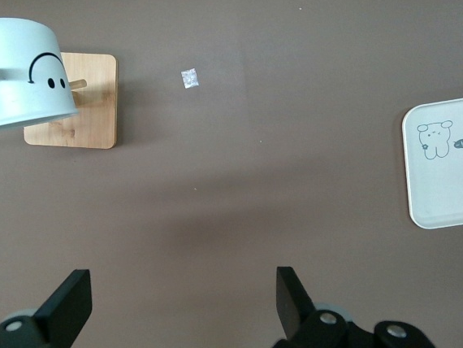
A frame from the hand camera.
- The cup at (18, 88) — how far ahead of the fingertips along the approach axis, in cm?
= 11.2
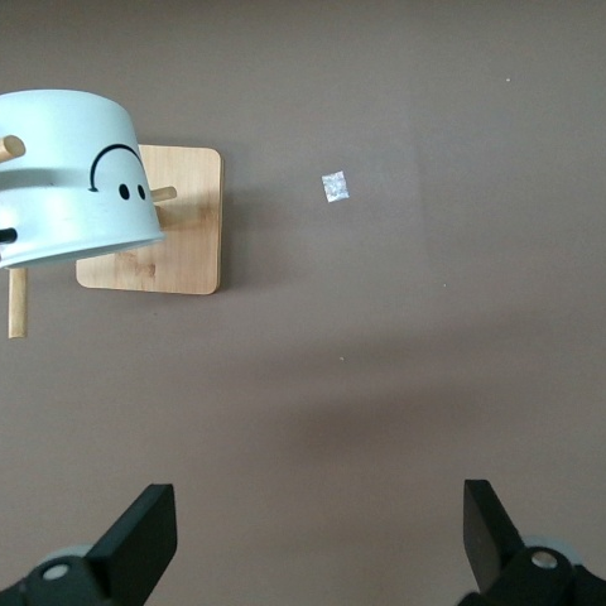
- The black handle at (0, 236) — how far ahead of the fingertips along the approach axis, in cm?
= 10.2
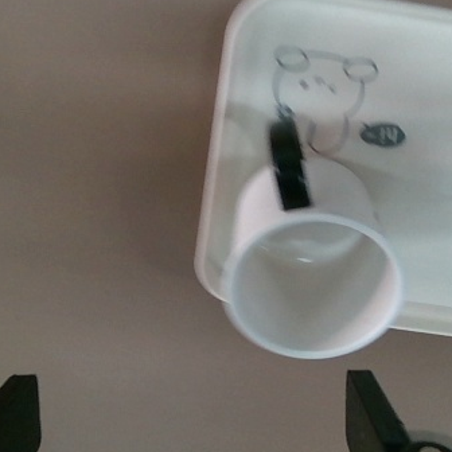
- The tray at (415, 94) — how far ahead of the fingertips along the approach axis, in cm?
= 15.6
